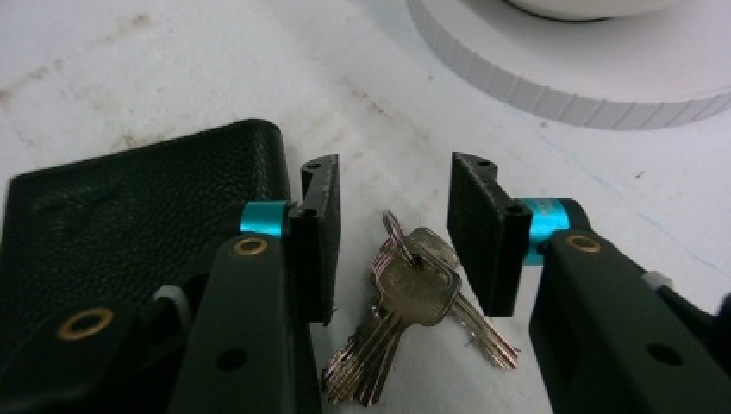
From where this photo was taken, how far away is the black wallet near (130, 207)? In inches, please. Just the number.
4.7
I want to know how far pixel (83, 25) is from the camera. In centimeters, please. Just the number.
18.4
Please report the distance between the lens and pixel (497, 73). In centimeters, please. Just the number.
14.6
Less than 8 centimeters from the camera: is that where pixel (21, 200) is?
no
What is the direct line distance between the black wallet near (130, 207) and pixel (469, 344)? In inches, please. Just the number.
4.6
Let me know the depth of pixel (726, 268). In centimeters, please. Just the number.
12.1
